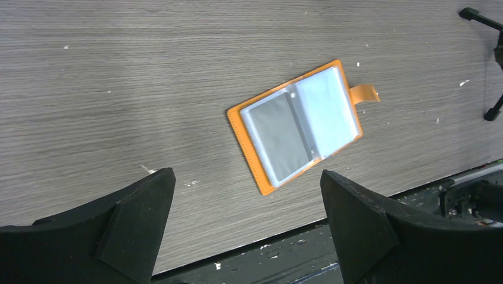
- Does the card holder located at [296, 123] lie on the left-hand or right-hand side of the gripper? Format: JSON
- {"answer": "right"}
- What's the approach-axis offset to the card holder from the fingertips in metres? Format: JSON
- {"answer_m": 0.117}
